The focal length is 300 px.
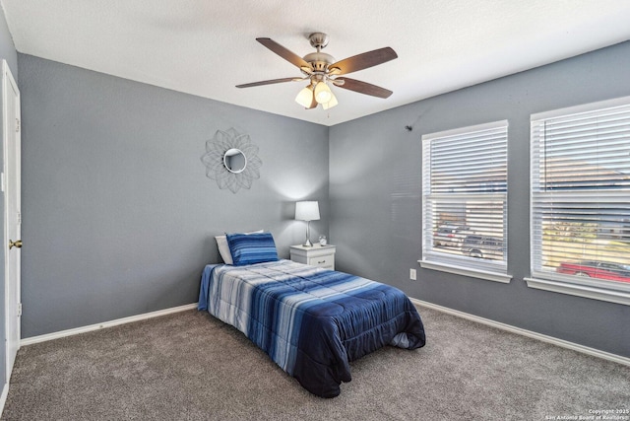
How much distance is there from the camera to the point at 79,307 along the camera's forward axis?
2.88 meters

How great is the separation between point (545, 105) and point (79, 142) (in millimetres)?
4316

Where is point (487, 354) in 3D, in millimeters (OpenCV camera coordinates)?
(1413, 1175, 2492)

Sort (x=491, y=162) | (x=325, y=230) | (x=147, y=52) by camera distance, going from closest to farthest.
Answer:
(x=147, y=52) < (x=491, y=162) < (x=325, y=230)

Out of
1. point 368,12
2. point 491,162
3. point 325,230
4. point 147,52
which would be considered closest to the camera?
point 368,12

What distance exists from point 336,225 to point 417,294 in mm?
1671

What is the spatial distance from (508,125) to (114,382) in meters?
3.94

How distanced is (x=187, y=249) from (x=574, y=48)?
13.6 ft

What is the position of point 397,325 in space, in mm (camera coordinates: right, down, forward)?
(669, 937, 2479)

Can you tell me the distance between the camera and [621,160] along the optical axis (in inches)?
94.0

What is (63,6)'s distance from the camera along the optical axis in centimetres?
202

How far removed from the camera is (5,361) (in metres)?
1.94

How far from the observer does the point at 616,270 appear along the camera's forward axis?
2.42m

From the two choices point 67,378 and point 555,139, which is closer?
point 67,378

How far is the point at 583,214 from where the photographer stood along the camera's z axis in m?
2.57

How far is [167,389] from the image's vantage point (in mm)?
2031

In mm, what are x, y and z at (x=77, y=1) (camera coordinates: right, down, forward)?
(-1534, -1347, 1967)

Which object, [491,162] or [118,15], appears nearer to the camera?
[118,15]

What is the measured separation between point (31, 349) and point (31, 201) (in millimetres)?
1243

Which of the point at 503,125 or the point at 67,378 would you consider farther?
the point at 503,125

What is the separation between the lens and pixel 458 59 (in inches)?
105

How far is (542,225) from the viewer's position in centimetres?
279

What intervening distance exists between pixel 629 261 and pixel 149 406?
358 centimetres
